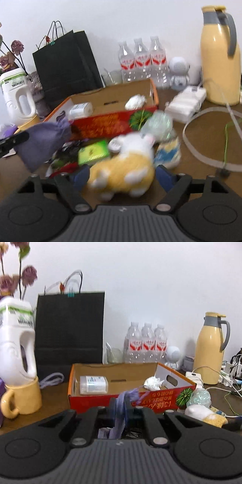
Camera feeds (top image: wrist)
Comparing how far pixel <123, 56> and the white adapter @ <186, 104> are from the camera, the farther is pixel <123, 56>.
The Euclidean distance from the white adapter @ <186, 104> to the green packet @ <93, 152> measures 251 millimetres.
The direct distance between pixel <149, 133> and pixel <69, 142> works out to 219 millimetres.
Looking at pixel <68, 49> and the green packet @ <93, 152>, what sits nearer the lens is the green packet @ <93, 152>.
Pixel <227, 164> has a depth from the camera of 181 millimetres.
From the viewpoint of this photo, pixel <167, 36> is 459 millimetres away.
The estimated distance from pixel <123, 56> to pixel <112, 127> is 329 millimetres.
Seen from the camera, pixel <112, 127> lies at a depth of 311 millimetres.
